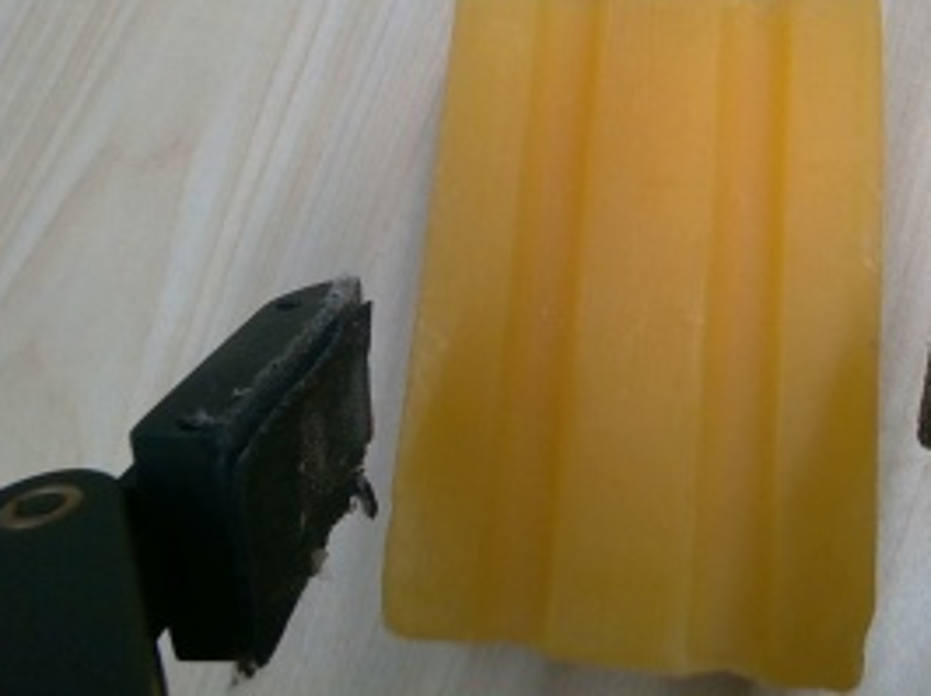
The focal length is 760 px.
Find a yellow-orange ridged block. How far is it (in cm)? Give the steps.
Location: (645, 330)
Edge pixels: (414, 321), (876, 339)
Apparent size = √((876 − 414)² + (339 − 321)²) = 462 px
True size ≈ 6.9 cm
Depth = focal length × true size ÷ apparent size = 760 × 6.9 ÷ 462 = 11.4 cm
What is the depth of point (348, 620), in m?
0.141
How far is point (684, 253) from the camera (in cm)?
11.4
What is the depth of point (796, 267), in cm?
11.2
